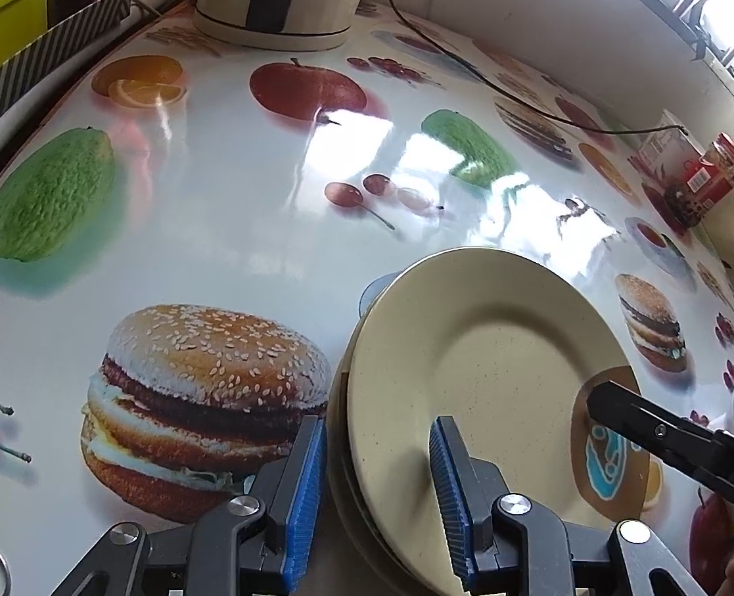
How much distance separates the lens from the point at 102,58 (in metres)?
0.221

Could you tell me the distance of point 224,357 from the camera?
146mm

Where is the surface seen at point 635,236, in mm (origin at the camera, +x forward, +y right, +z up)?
(318, 253, 62)

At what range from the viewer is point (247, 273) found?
16.7cm

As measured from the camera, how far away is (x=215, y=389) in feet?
0.455

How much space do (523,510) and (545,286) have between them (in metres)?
0.122

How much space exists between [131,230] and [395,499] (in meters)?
0.154

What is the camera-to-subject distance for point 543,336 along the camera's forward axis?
0.553 feet

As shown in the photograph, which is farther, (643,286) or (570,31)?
(570,31)

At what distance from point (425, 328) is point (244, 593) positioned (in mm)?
107

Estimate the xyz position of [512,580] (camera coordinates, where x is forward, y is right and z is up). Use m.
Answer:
(0.060, 0.028, -0.054)

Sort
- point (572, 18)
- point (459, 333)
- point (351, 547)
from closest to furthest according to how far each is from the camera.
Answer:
1. point (351, 547)
2. point (459, 333)
3. point (572, 18)

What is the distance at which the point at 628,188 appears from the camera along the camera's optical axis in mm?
377

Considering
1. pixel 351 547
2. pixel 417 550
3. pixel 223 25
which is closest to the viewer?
pixel 417 550

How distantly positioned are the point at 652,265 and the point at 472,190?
0.205m

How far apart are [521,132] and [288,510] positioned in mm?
362

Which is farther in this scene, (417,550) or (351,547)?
(351,547)

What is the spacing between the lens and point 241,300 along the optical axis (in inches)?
6.30

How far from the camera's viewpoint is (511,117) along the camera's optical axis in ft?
1.131

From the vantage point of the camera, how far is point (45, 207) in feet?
0.483

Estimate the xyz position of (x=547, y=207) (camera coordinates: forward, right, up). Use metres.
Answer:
(0.275, 0.134, 0.069)

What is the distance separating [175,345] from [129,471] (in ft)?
0.167

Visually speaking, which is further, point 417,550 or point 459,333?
point 459,333
